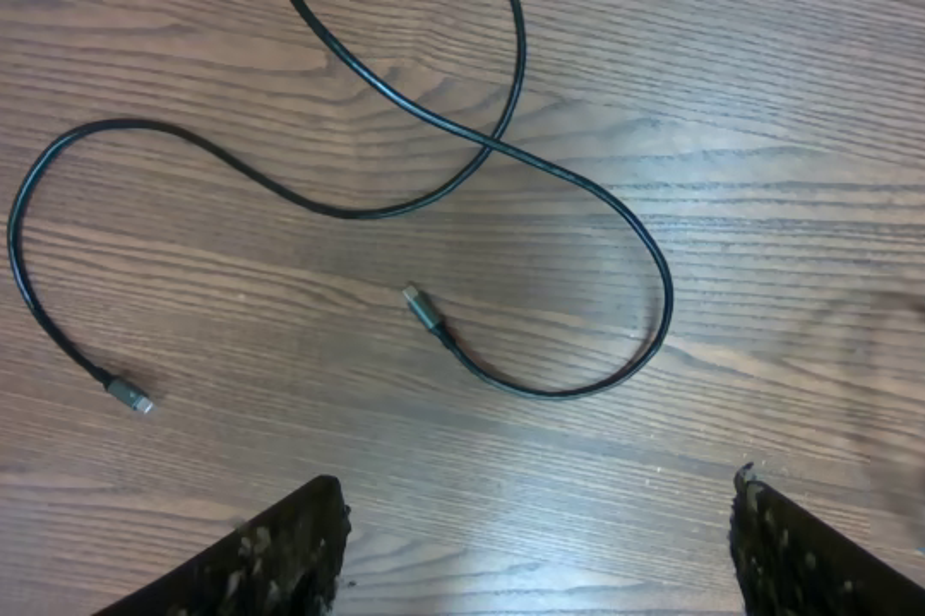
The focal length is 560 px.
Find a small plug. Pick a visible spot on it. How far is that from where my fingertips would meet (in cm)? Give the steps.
Where the fingertips would meet: at (537, 505), depth ≈ 9.5 cm
Small plug: at (124, 390), depth ≈ 33.7 cm
Ahead = object depth - fingertip depth = 33.7 - 9.5 = 24.2 cm
Right of the fingertips ≈ -25.5 cm
Down from the fingertips ≈ 1.7 cm
Distance = sqrt(ahead^2 + right^2 + down^2) = sqrt(24.2^2 + (-25.5)^2 + 1.7^2) = 35.2 cm
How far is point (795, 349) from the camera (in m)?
0.331
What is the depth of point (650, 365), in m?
0.334
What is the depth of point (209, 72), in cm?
30.7
